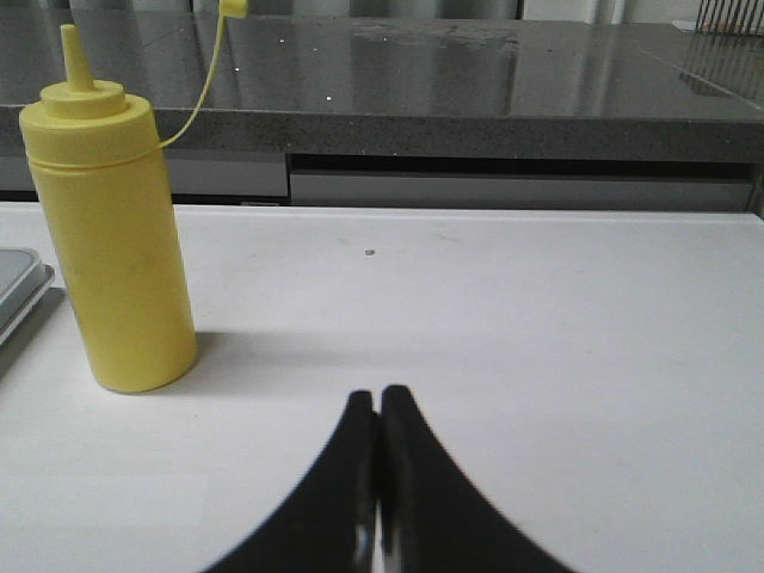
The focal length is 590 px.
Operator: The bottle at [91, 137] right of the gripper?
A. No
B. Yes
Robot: A
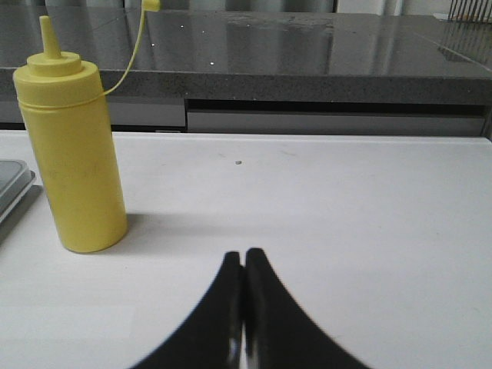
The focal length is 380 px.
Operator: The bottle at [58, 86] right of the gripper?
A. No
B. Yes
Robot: A
